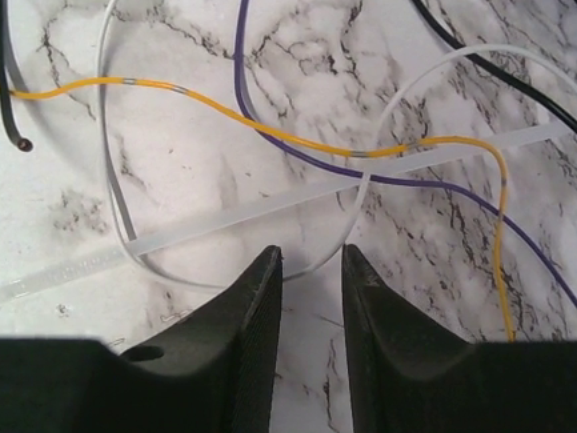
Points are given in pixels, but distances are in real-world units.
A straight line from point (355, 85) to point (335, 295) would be 7 cm long.
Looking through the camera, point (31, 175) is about 15 cm away.
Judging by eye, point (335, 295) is 16 cm from the camera.
